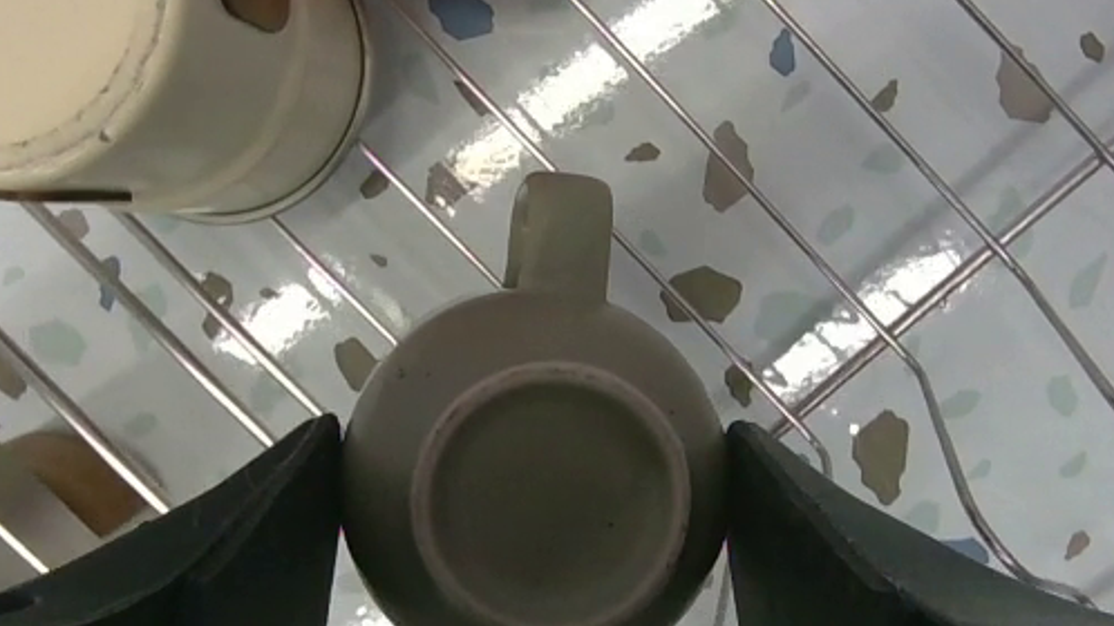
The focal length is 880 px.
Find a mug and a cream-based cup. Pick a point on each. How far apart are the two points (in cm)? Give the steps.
Mug: at (533, 510), depth ≈ 12.0 cm
Cream-based cup: at (61, 12), depth ≈ 12.9 cm
Gap across the image ≈ 10.1 cm
Depth gap = 12.9 - 12.0 = 0.9 cm
Total distance = √(gap across the image² + depth gap²) = √(10.1² + 0.9²) = 10.1 cm
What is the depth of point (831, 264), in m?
0.231
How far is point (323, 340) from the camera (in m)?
0.253
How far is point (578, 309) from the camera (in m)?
0.129
